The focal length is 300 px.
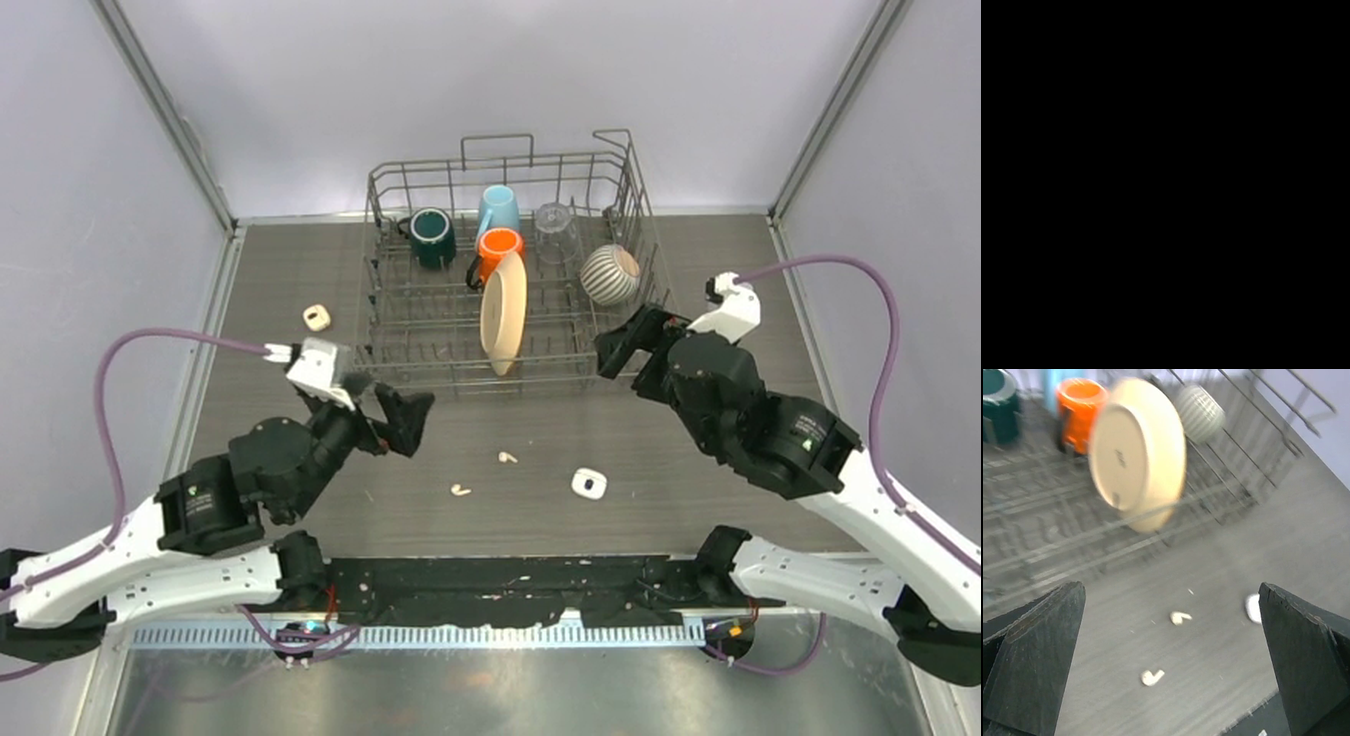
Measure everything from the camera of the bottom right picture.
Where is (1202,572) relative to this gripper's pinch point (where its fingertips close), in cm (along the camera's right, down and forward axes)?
(5.8, 1.5, 35.3)

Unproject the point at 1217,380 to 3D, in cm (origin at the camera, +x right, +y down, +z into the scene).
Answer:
(14.0, -47.4, 81.6)

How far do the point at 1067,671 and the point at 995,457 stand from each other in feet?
1.618

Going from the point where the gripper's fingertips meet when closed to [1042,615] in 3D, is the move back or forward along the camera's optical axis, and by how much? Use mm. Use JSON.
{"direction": "back", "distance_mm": 44}

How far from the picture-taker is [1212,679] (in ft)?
1.369

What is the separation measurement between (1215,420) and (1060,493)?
0.293m

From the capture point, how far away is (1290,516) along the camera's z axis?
61.5 cm

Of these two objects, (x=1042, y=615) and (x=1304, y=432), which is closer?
(x=1042, y=615)

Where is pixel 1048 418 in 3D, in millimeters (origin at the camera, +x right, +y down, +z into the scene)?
(-222, -253, 571)

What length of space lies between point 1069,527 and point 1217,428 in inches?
12.33

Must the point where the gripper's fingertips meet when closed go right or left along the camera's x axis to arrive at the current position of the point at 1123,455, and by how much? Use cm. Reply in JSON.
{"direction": "left", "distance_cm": 5.7}

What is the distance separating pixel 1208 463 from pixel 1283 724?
48.5 cm

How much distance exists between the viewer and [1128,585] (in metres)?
0.462

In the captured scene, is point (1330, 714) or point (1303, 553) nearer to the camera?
point (1330, 714)

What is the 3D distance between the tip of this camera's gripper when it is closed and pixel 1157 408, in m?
0.267

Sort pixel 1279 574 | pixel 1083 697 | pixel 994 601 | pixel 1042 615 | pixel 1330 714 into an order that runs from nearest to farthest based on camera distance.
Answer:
1. pixel 1330 714
2. pixel 1042 615
3. pixel 1083 697
4. pixel 994 601
5. pixel 1279 574

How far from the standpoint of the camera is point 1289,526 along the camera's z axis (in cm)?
60.0

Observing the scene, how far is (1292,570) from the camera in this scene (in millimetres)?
545

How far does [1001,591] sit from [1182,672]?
0.885ft

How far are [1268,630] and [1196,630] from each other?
0.324m

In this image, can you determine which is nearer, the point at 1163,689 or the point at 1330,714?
the point at 1330,714

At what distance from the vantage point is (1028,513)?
0.482 meters

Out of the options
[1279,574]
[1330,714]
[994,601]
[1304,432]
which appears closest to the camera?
[1330,714]

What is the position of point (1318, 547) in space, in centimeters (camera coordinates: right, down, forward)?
(30.5, -1.0, 58.8)

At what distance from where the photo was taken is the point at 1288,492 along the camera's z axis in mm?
650

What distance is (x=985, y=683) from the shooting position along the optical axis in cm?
7.5

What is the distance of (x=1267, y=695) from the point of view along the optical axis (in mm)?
422
